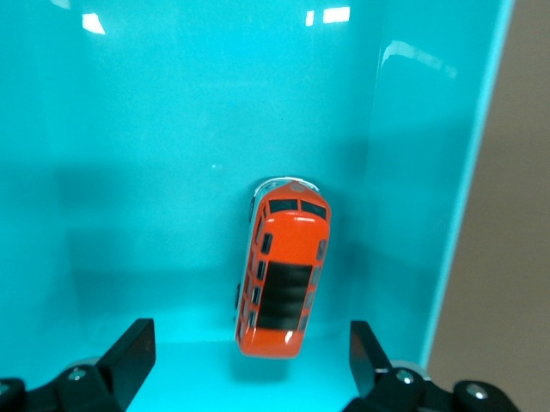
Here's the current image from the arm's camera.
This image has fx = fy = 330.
(1) Is the distance from the camera to point (515, 364) smaller than the distance from the camera to the blue box at (172, 129)? Return a boolean.
Solution: False
(2) What's the depth to the bus at (282, 280)?
Solution: About 20.5 centimetres
(3) How far into the scene is point (70, 146), counting from the camera?
Solution: About 21.1 centimetres
(4) How far is point (320, 308) from where the picture was taken?
Solution: About 27.3 centimetres
(5) How far into the scene is point (374, 212), counting from the camera?
Solution: About 22.9 centimetres
(6) What depth does the camera see point (399, 99) at?
Solution: About 19.8 centimetres
(7) Is point (17, 147) nearer to the point the photo was taken from than point (120, 305)? Return a boolean.
Solution: True
(8) How far is the blue box at (172, 129) away from the bus at (282, 280)?
Solution: About 12.0 centimetres
